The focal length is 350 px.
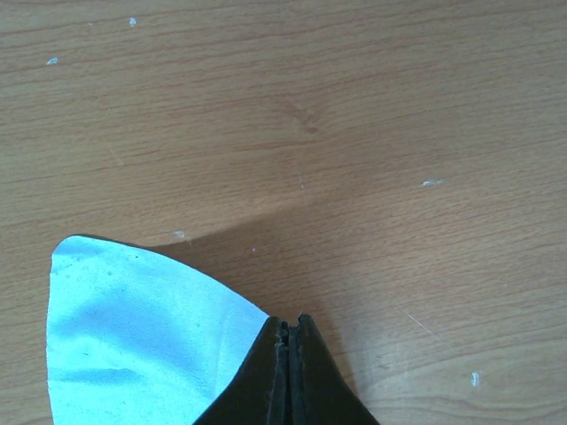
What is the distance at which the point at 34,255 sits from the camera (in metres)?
0.14

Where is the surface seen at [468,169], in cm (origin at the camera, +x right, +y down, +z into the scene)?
(7.5, -1.7, 13.9)

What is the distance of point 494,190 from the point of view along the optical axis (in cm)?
14.0

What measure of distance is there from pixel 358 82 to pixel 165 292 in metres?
0.12

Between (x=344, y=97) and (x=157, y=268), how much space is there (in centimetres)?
10.3

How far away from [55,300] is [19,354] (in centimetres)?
3.1

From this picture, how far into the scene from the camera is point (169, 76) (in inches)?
5.33

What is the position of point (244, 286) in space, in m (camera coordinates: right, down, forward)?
(-0.016, 0.032, 0.146)

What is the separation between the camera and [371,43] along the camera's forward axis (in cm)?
13.3

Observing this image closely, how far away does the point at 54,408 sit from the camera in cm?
15.3

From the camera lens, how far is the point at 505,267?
14.4 cm

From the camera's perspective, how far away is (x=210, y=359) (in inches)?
5.68

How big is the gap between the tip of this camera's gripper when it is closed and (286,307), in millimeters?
52

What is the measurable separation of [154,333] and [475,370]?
139mm

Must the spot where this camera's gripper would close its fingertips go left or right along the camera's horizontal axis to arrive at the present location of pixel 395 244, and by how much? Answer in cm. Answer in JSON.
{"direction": "right", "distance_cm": 4.5}

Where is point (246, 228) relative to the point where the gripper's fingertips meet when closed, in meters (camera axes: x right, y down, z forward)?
(-0.016, -0.025, 0.047)

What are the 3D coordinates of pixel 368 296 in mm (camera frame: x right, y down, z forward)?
(36, 36, 146)

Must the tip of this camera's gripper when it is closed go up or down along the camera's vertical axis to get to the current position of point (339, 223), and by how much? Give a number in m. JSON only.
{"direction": "up", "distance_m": 0.027}

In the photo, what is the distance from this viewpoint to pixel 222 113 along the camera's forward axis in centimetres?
13.7

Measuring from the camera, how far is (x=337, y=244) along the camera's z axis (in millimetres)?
143

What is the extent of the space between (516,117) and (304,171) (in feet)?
0.29

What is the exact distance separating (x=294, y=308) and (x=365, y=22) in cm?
11.8
